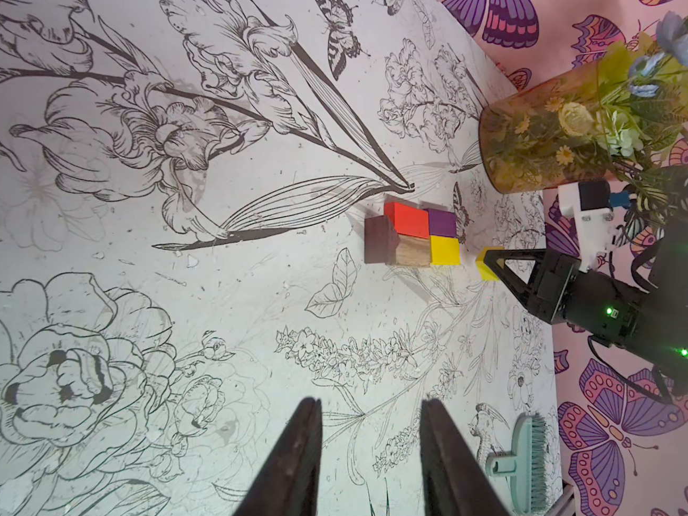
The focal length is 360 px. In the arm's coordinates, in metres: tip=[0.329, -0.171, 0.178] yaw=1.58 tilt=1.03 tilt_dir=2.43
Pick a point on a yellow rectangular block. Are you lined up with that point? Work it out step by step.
Yellow rectangular block: at (445, 246)
Spot straight below the gripper: (158, 359)
Error right in the picture ≈ 0.290 m
Error up in the picture ≈ 0.093 m
Picture right, in the arm's axes = (cos(yaw), sin(yaw)) = (cos(1.58), sin(1.58)) = (-0.009, 1.000)
Picture up, in the arm's axes = (-sin(yaw), cos(yaw)) = (-1.000, -0.009)
Move = error right * picture right + error up * picture up = 0.290 * (-0.009, 1.000) + 0.093 * (-1.000, -0.009) = (-0.096, 0.289) m
New position = tip + move = (0.329, -0.171) + (-0.096, 0.289) = (0.233, 0.118) m
Length of the move = sqrt((-0.096)^2 + 0.289^2) = 0.305 m
Lined up (within 0.02 m)? 0.305 >= 0.02, so no
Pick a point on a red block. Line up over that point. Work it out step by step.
Red block: at (410, 220)
Spot straight below the gripper: (158, 359)
Error right in the picture ≈ 0.221 m
Error up in the picture ≈ 0.112 m
Picture right, in the arm's axes = (cos(yaw), sin(yaw)) = (cos(1.58), sin(1.58)) = (-0.009, 1.000)
Picture up, in the arm's axes = (-sin(yaw), cos(yaw)) = (-1.000, -0.009)
Move = error right * picture right + error up * picture up = 0.221 * (-0.009, 1.000) + 0.112 * (-1.000, -0.009) = (-0.114, 0.220) m
New position = tip + move = (0.329, -0.171) + (-0.114, 0.220) = (0.215, 0.049) m
Length of the move = sqrt((-0.114)^2 + 0.220^2) = 0.248 m
Lined up to begin with (within 0.02 m)? 0.248 >= 0.02, so no
